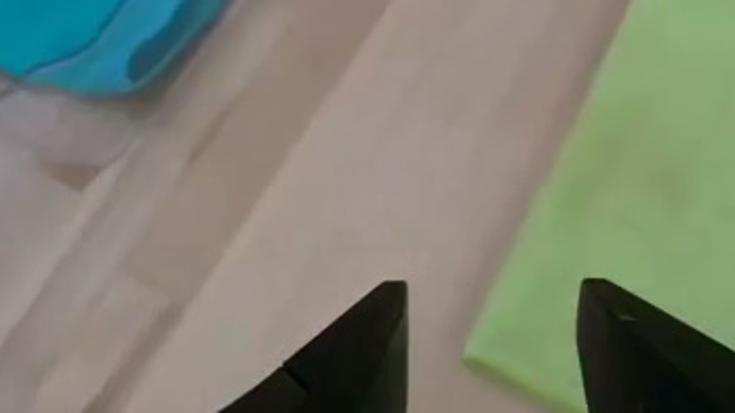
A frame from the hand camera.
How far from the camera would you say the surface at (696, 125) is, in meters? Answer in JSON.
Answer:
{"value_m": 0.377}
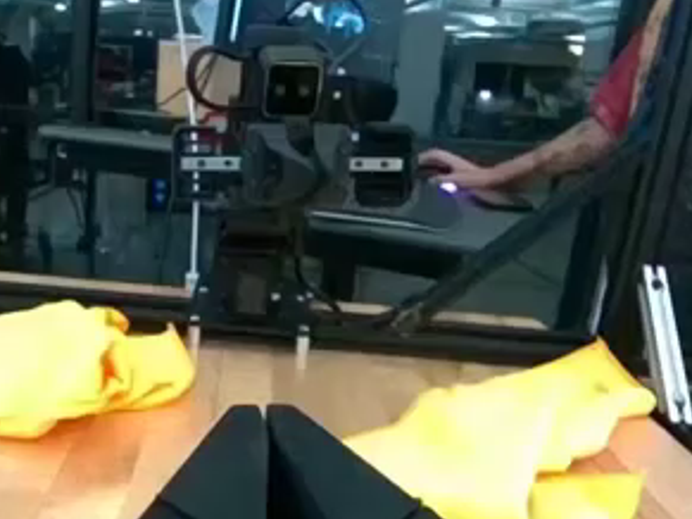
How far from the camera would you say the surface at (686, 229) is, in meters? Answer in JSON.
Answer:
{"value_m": 0.812}
